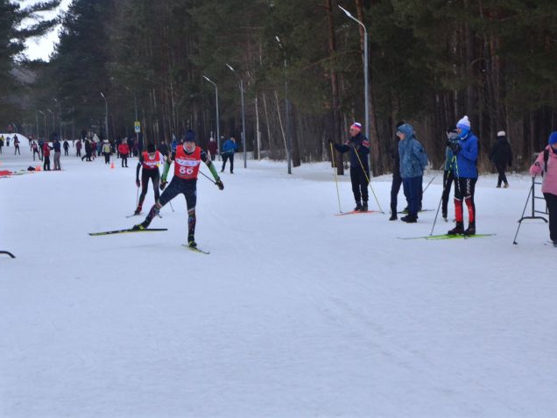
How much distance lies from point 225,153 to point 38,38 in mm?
38946

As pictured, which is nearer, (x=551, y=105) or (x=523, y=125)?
(x=551, y=105)

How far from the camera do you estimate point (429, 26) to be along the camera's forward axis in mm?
37584

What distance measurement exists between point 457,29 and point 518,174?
20.1ft

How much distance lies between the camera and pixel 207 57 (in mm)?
74759

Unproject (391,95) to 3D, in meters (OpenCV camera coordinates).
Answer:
(4.75, -4.77, 42.15)

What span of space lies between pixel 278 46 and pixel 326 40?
7.51 ft

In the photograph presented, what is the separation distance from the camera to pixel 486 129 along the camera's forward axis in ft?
138

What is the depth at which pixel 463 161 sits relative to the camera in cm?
1567

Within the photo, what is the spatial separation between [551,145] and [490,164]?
24.3 meters

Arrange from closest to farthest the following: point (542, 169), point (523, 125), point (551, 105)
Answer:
point (542, 169) → point (551, 105) → point (523, 125)

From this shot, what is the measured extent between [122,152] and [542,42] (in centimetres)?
2995

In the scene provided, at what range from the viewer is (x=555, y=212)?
14.3 m

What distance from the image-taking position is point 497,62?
40891 mm

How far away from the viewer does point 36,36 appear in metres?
78.9

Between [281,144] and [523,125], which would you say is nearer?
[523,125]

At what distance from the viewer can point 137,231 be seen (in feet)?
57.5

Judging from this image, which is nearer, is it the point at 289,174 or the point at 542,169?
the point at 542,169

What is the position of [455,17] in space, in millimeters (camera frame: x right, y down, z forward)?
(6268, -6779, 35270)

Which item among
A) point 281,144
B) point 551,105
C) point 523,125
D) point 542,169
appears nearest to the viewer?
point 542,169

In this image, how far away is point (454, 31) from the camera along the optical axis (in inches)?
1646

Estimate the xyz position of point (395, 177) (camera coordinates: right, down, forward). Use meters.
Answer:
(2.25, -0.61, 19.23)

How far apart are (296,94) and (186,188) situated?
102ft
